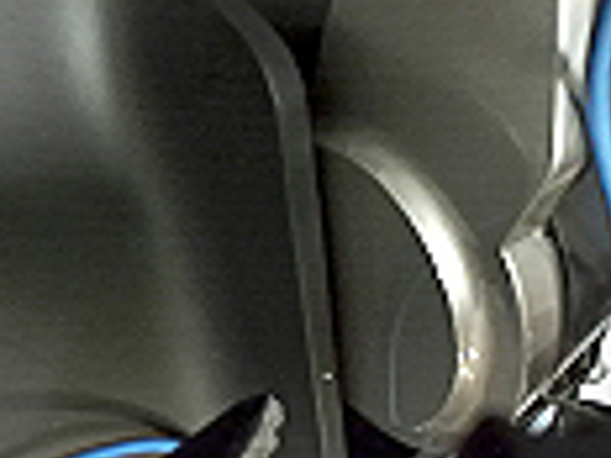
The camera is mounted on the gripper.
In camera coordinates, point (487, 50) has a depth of 10 cm.
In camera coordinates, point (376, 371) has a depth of 15 cm.
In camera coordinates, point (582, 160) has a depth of 10 cm.
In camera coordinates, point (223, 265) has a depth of 15 cm.
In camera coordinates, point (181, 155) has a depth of 14 cm.
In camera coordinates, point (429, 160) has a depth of 12 cm.
